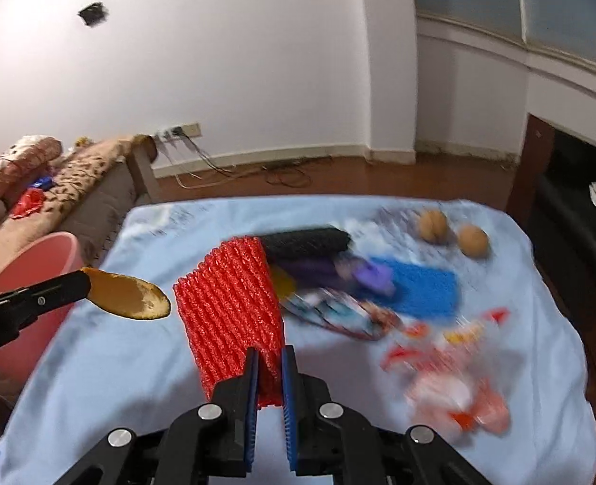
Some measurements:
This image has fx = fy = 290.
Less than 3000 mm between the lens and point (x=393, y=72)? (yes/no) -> Yes.
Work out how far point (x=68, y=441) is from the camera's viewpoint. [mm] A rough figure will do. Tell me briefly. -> It's about 137 mm away.
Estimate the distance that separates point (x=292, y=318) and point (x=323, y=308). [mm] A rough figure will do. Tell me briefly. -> Around 33 mm, point to point.
